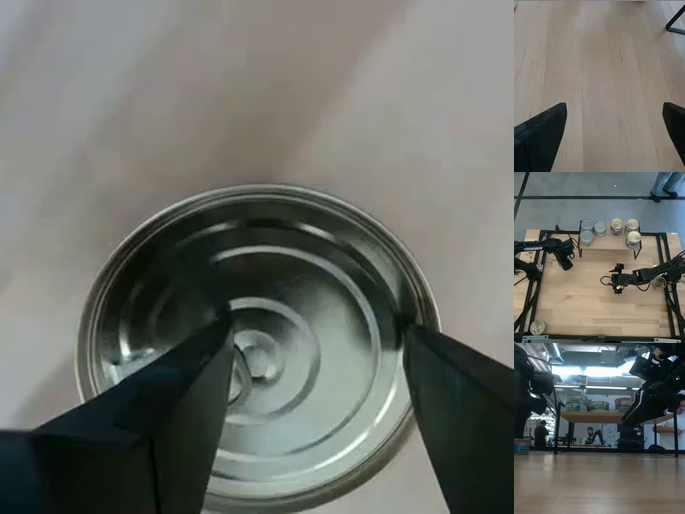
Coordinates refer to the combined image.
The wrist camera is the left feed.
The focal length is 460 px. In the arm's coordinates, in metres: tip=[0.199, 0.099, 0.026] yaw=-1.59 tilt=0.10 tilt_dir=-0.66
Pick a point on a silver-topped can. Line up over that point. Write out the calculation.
Silver-topped can: at (257, 340)
Where the gripper would land: (309, 325)
Offset right in the image ≈ -0.014 m
Offset up in the image ≈ -0.003 m
Image right, in the arm's axes = (cos(yaw), sin(yaw)) = (cos(-1.59), sin(-1.59)) = (-0.019, -1.000)
Image up, in the arm's axes = (-sin(yaw), cos(yaw)) = (1.000, -0.019)
Move = offset right * image right + offset up * image up = -0.014 * (-0.019, -1.000) + (-0.003) * (1.000, -0.019) = (-0.003, 0.014) m
Target = tip + move = (0.199, 0.099) + (-0.003, 0.014) = (0.196, 0.113) m
Length of the move = sqrt((-0.003)^2 + 0.014^2) = 0.014 m
Lined up to begin with (within 0.02 m)? 0.014 < 0.02, so yes
